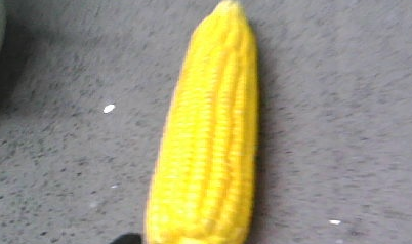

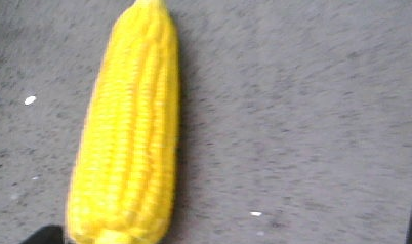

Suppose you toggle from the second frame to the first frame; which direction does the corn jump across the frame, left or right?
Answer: right
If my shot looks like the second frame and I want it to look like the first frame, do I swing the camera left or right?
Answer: left
